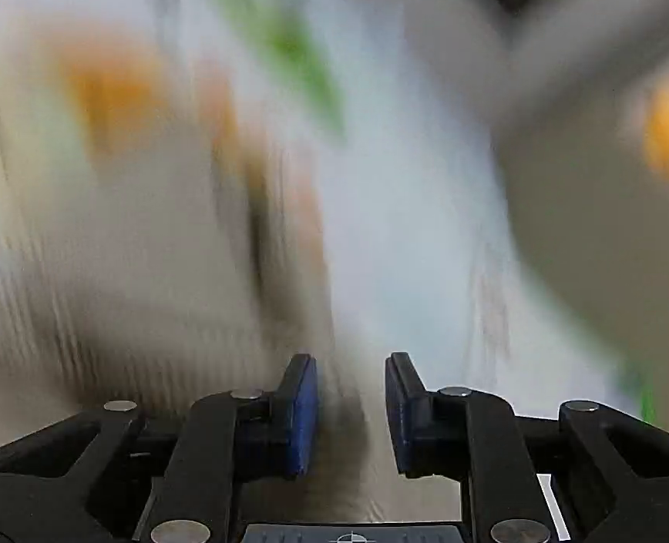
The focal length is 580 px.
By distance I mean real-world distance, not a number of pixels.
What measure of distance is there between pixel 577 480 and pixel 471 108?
2256 mm

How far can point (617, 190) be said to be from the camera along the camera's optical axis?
40.69 inches

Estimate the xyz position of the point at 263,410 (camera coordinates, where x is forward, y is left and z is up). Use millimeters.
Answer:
(104, 13, -26)

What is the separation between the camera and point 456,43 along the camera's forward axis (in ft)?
6.767

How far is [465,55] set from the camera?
2.078 meters

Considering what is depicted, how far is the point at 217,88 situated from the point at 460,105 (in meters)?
1.875

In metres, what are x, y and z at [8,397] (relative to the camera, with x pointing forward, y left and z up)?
(0.179, 0.117, -0.047)

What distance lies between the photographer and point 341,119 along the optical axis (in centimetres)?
66.2

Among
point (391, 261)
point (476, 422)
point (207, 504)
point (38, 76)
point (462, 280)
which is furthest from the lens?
point (462, 280)

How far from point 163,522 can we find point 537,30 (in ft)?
7.549

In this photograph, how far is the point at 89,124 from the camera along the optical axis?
12.25 inches

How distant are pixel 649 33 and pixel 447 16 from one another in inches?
32.11

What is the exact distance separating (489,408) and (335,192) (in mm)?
433

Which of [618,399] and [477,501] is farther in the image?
[618,399]

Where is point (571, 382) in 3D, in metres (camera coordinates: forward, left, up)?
(0.655, -0.289, -0.140)

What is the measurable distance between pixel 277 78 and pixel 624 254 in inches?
25.85

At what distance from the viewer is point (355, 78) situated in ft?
2.744

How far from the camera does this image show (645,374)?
2.253 ft

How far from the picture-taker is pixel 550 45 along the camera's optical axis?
2.003 m

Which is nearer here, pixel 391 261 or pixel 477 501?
pixel 477 501

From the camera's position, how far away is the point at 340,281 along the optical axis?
42.8 cm

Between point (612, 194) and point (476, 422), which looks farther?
point (612, 194)

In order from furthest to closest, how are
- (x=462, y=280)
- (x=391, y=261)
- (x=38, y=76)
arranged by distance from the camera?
1. (x=462, y=280)
2. (x=391, y=261)
3. (x=38, y=76)
